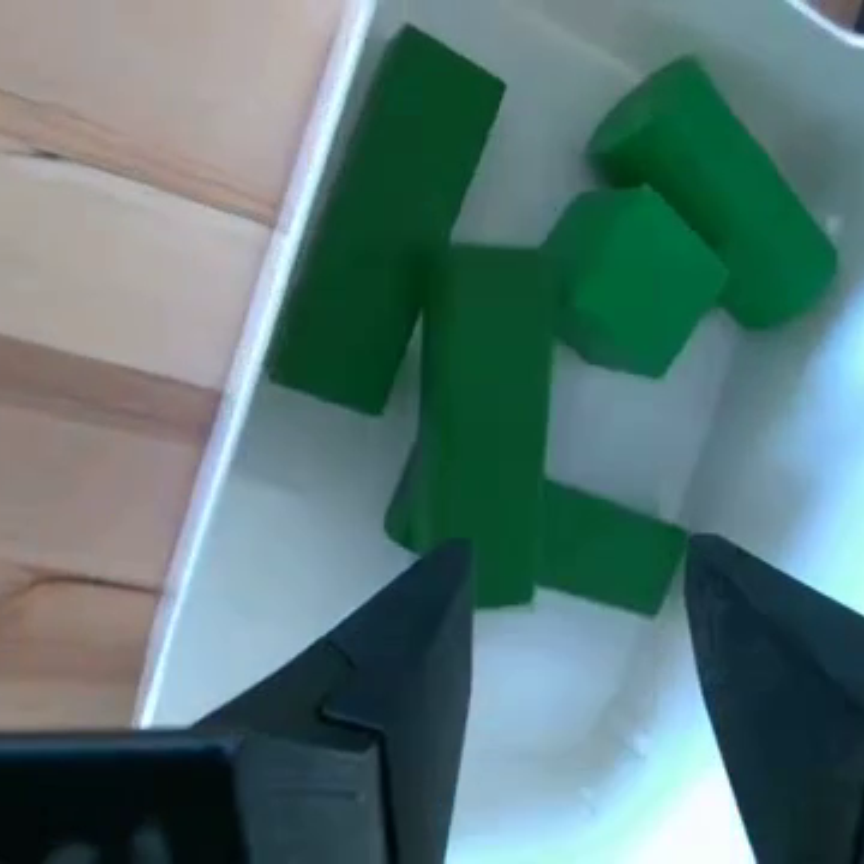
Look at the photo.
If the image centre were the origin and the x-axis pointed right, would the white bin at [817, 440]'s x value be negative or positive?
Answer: positive
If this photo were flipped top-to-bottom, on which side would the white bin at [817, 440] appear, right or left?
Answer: right
